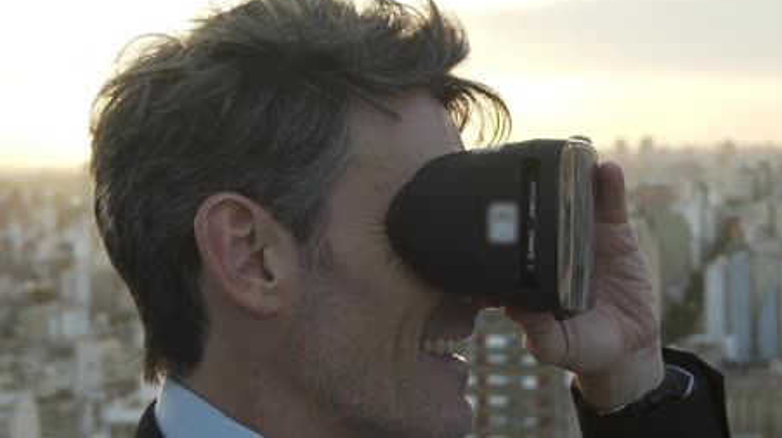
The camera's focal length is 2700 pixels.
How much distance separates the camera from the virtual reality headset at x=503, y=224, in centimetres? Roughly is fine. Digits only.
147

